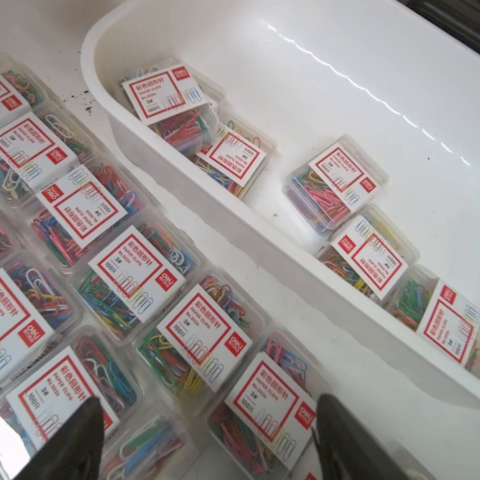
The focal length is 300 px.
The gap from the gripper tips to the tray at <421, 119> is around 33 cm.
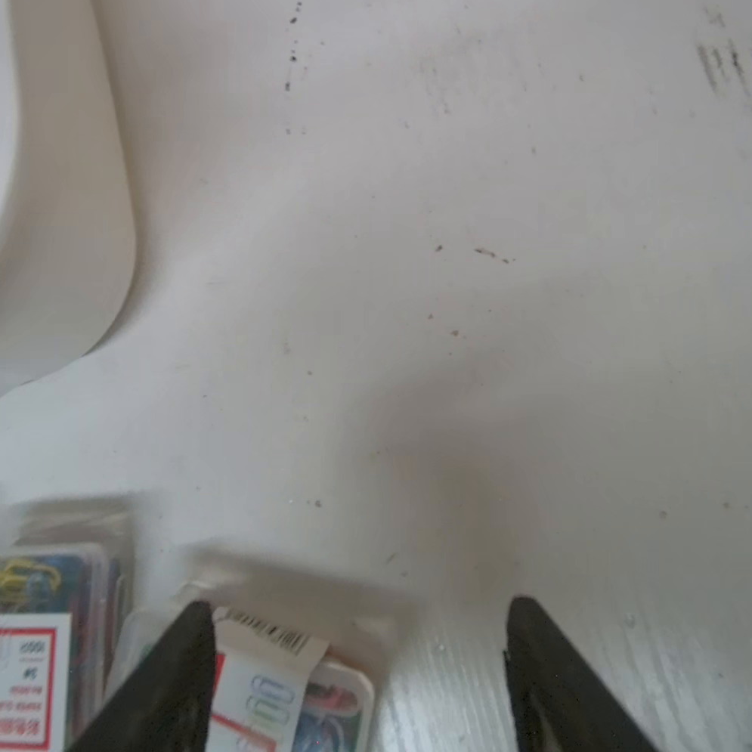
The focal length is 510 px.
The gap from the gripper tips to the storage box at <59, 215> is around 13 cm.
